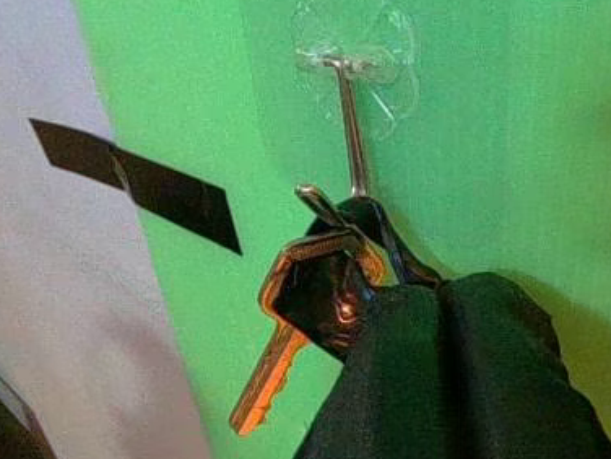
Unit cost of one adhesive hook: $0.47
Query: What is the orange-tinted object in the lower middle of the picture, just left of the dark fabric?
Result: A key
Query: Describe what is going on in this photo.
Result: A metal hook on a clear backing is stuck to a bright green surface, with a key and some dark fabric hanging from it. A black piece of tape or strip runs across the edge between the green surface and a pale area on the left.
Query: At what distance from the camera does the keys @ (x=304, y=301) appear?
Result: Looks like 0.119 meters.
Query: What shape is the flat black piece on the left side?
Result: Roughly a slanted parallelogram
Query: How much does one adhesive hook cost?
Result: $0.47
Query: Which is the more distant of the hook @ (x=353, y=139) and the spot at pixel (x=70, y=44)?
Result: That would be the spot at pixel (x=70, y=44).
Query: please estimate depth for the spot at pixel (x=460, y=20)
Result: Estimated at 0.087 meters.
